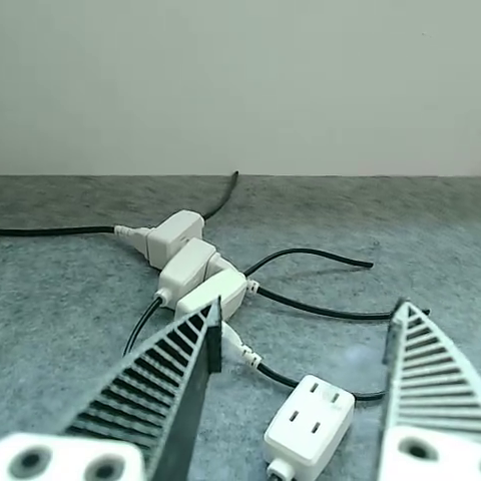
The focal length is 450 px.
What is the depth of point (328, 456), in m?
0.221
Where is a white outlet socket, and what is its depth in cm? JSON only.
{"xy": [311, 422], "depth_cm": 22.2}
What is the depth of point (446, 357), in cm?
9.6
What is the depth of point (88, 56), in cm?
39.4
